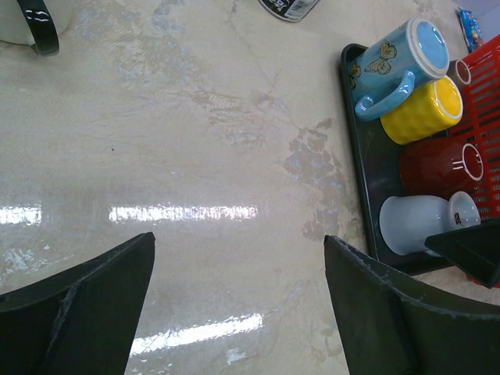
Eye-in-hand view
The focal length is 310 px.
the mug near (410, 58) offset from the fingertips along pointing direction: 10.9 in
the red cup near (441, 167) forward separation from the fingertips along the approach axis: 9.2 in
the red cup near (441, 167) horizontal offset from tool tip: Right: 11.0 in
